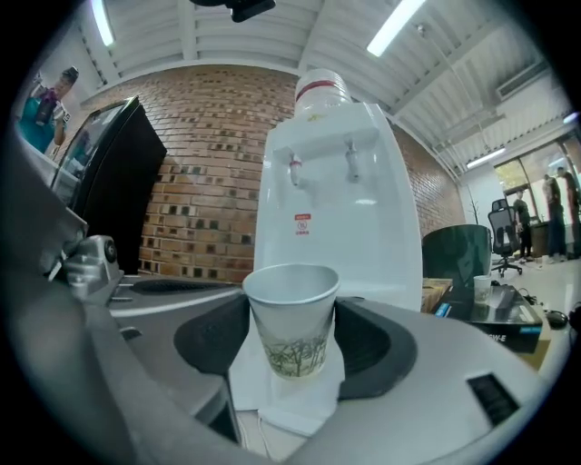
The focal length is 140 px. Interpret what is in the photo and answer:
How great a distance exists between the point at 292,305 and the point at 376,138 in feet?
1.03

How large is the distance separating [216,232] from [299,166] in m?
0.55

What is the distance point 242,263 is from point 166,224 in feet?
1.45

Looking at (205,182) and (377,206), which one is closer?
(377,206)

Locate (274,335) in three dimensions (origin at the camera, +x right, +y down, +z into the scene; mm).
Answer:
(-10, 68, 75)

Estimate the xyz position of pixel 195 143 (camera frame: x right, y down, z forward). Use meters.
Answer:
(-0.570, -0.522, 0.642)

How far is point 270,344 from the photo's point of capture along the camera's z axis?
0.08 metres

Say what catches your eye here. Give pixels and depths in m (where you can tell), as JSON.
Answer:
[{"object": "white water dispenser", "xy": [338, 210]}, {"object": "cup", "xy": [293, 318], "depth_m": 0.070}]

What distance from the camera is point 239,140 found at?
71.9 cm

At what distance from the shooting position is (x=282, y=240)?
0.893ft

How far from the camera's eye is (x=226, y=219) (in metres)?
0.64

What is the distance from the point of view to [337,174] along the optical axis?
0.25m

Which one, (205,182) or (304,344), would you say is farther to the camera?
(205,182)

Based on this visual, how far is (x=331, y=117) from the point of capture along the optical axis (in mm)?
246

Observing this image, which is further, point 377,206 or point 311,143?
point 311,143

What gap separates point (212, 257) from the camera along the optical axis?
59.1cm

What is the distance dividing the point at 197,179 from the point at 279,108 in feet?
2.68

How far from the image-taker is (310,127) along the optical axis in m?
0.26
